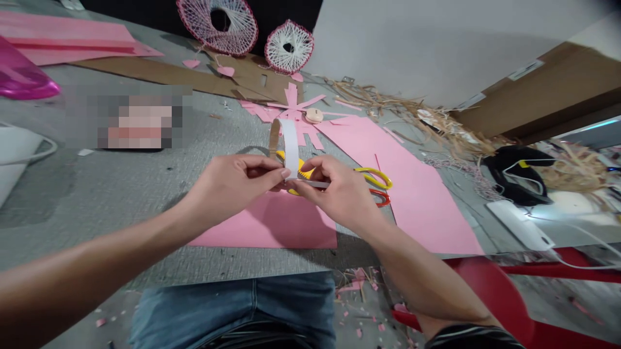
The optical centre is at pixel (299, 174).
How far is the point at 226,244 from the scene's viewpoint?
20.9 centimetres

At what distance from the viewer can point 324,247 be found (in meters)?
0.242

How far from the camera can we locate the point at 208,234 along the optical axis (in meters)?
0.210

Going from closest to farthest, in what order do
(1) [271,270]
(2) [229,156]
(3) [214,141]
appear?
(2) [229,156], (1) [271,270], (3) [214,141]

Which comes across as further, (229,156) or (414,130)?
(414,130)

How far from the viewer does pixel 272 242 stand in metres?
0.224

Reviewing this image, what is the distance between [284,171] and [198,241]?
0.558 feet

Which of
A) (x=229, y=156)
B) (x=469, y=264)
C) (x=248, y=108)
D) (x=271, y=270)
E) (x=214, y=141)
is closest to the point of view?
(x=229, y=156)

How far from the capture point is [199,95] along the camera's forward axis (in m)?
0.358

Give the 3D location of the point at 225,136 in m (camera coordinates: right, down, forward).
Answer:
(-0.152, -0.102, 0.313)

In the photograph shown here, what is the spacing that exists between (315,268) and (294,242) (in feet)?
0.170

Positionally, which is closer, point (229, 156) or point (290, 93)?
point (229, 156)

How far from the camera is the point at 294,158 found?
7.37 inches

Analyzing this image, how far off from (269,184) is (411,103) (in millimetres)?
932

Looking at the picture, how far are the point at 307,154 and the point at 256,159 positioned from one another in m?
0.191

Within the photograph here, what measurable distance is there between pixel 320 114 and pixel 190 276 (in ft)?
1.577

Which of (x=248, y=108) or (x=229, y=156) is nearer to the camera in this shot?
(x=229, y=156)

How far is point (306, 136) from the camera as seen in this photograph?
384mm

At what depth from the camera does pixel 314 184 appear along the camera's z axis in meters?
0.203

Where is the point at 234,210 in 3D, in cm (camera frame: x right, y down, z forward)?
(-6.2, 4.6, 14.4)

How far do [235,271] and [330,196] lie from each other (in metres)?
0.176

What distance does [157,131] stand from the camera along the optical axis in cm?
27.8

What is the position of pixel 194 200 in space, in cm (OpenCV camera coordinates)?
(-9.3, 3.1, 13.3)
